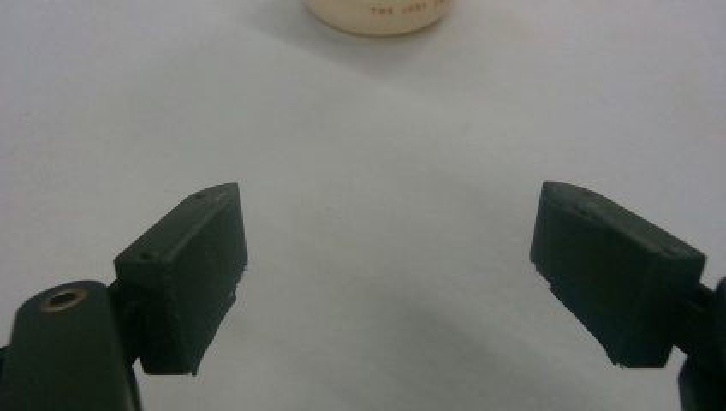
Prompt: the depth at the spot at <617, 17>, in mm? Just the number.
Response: 242

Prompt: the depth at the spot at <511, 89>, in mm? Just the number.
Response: 202

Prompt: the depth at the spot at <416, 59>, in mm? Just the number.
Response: 214

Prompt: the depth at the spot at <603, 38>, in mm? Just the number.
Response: 229

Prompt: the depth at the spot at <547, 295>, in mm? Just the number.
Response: 141

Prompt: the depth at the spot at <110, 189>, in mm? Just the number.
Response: 162

